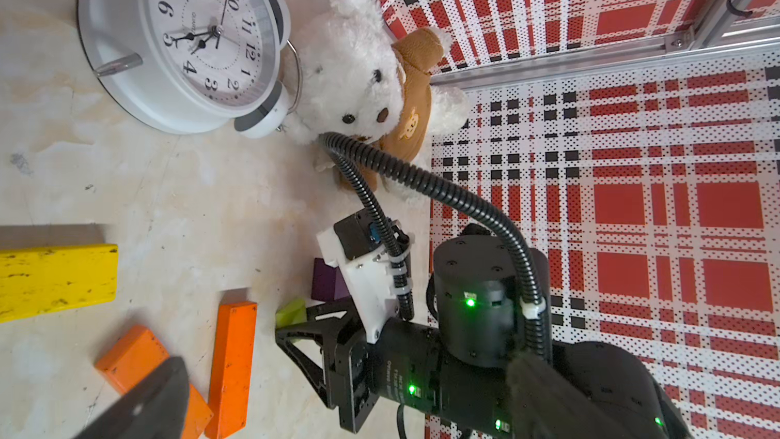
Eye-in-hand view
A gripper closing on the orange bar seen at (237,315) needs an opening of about 30 mm.
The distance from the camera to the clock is 202 mm.
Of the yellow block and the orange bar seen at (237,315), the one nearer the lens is the yellow block.
